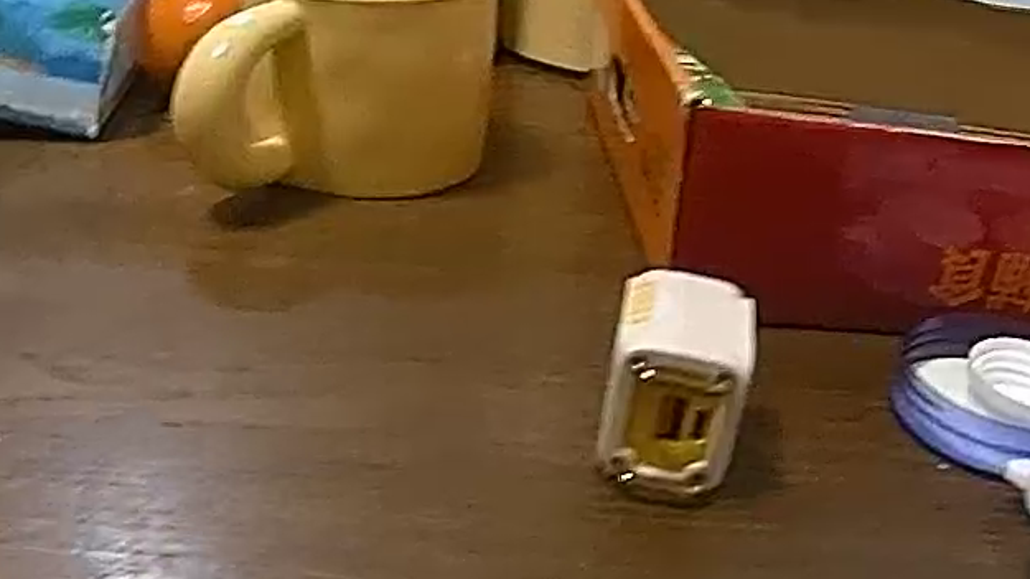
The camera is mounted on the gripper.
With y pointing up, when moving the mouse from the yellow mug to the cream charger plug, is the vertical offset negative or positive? negative
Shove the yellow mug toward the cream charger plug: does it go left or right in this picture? right
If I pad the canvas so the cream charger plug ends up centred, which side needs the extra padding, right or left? right
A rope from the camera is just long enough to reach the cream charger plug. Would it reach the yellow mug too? no
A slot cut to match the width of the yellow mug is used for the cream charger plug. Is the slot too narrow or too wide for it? too wide
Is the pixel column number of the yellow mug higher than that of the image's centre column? no
